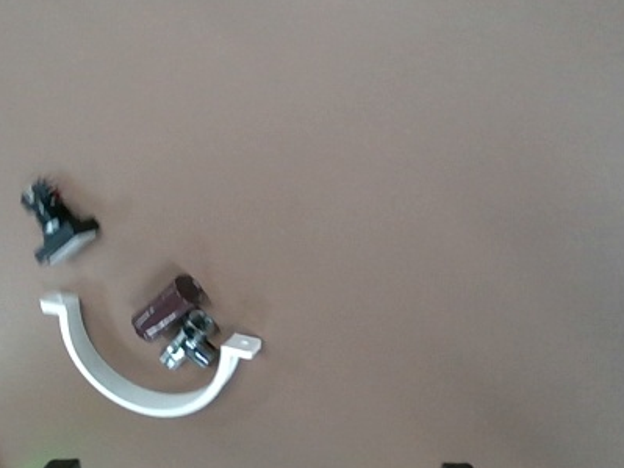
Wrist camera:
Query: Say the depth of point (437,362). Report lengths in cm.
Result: 47.2
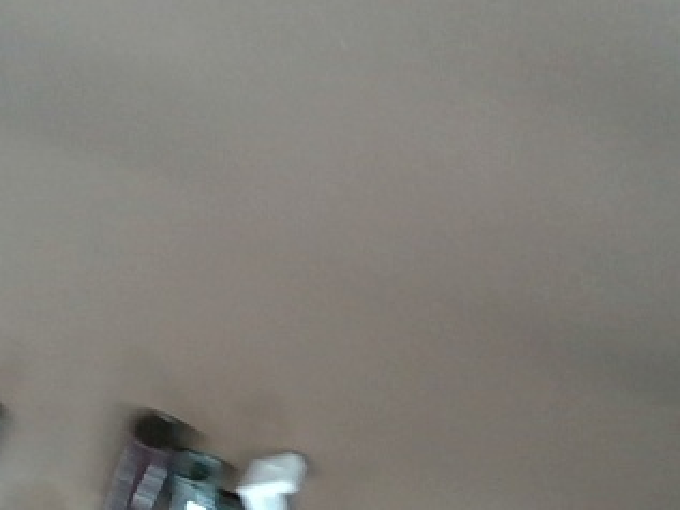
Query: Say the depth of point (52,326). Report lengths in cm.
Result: 42.3
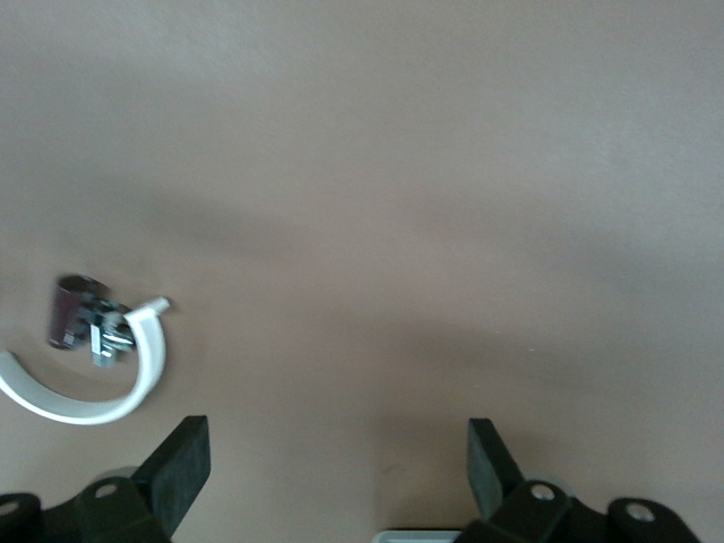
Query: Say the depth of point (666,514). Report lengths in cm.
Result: 9.6
